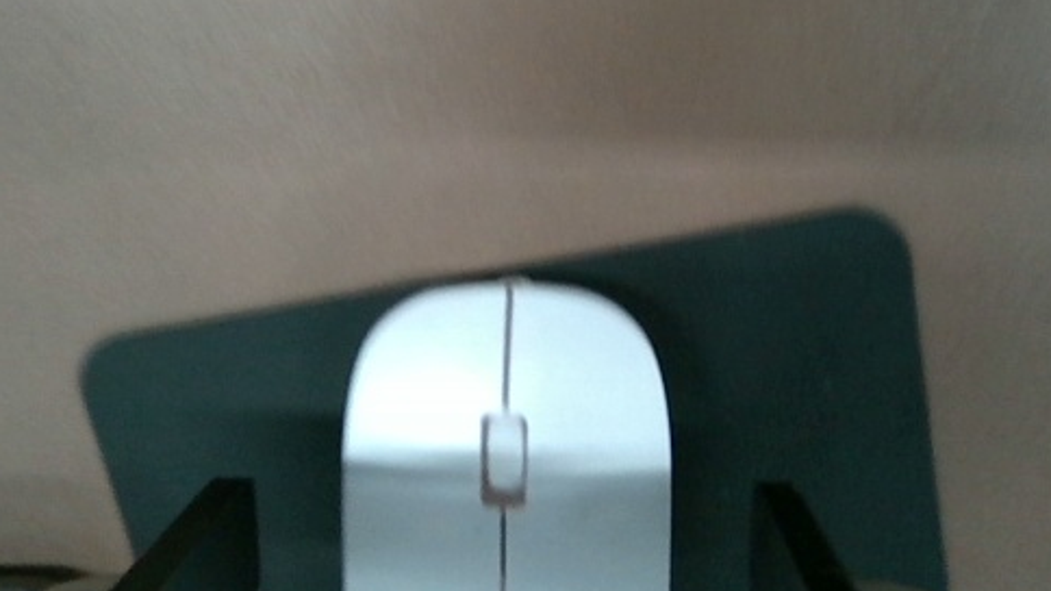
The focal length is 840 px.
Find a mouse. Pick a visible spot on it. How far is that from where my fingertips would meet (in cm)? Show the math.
Where the fingertips would meet: pixel (503, 527), depth ≈ 16.4 cm
Mouse: pixel (509, 416), depth ≈ 14.7 cm
Forward = object depth - fingertip depth = 14.7 - 16.4 = -1.7 cm
Right of the fingertips ≈ 0.2 cm
Down from the fingertips ≈ -2.6 cm
Straight-line distance = √(forward² + right² + down²) = √((-1.7)² + 0.2² + (-2.6)²) = 3.1 cm
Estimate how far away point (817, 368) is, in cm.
16.3
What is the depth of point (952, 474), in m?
0.17
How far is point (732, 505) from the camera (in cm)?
16.9
